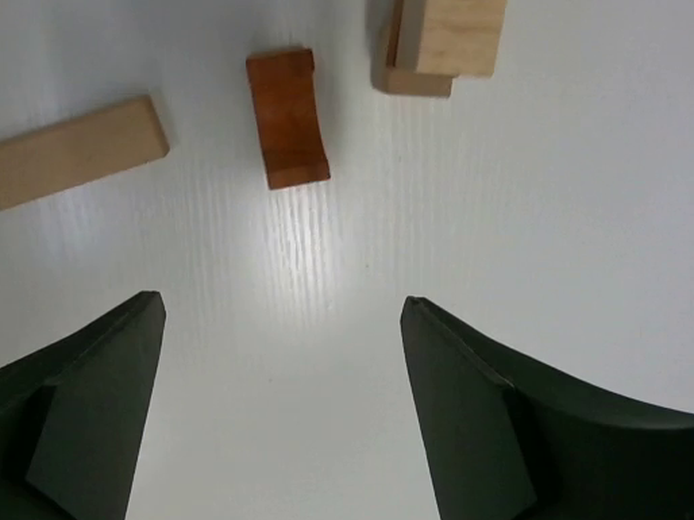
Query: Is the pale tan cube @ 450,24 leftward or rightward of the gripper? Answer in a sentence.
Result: In the photo, the pale tan cube @ 450,24 is found to the right of the gripper.
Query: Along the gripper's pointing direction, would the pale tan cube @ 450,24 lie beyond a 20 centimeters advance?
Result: no
